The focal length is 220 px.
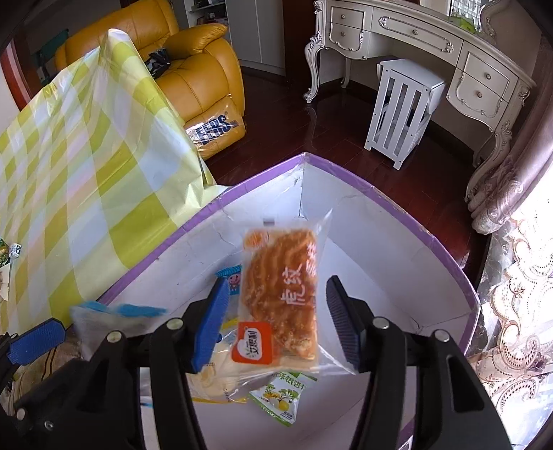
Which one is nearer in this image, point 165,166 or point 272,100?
point 165,166

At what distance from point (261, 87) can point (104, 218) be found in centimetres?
173.4

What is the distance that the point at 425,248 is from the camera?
170mm

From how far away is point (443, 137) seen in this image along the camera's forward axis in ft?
3.549

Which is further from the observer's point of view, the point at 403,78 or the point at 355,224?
the point at 403,78

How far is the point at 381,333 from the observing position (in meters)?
0.066

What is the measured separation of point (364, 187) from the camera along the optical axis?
0.195 m

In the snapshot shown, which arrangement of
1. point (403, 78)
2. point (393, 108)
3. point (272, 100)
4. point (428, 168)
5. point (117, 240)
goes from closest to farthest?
point (117, 240) → point (403, 78) → point (393, 108) → point (428, 168) → point (272, 100)

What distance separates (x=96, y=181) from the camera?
0.187 meters

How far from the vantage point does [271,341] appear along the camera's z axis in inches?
3.17

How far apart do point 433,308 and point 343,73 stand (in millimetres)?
1760

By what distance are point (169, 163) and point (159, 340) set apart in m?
0.156

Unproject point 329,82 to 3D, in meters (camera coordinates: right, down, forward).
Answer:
(0.393, -1.066, 1.350)

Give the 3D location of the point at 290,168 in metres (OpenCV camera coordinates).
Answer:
(0.015, -0.058, 0.217)

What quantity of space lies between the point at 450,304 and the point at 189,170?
27.9 cm

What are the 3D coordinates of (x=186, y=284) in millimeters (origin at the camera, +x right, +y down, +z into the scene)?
(-106, 69, 234)

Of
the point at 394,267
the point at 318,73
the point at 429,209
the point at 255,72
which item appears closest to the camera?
the point at 394,267

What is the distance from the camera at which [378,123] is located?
873 millimetres

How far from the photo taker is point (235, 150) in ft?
3.590

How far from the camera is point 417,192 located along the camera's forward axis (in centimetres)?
90.5

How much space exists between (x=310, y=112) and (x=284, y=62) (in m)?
0.656

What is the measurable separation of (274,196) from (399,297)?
0.644 ft

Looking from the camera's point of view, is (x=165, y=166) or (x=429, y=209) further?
(x=429, y=209)
